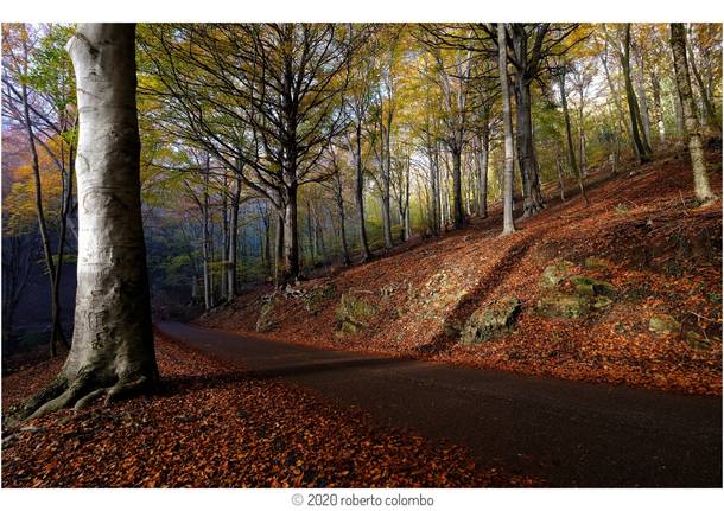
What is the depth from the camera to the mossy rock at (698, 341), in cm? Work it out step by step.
Edges: (685, 335), (710, 348)
Real size across the line of sight ≈ 36.7 cm
Size in pixels = sqrt((710 - 685)^2 + (348 - 335)^2) = 28 px
Focal length ≈ 320 px
Distance = focal length * real size / size in pixels = 320 * 36.7 / 28 = 419.4 cm
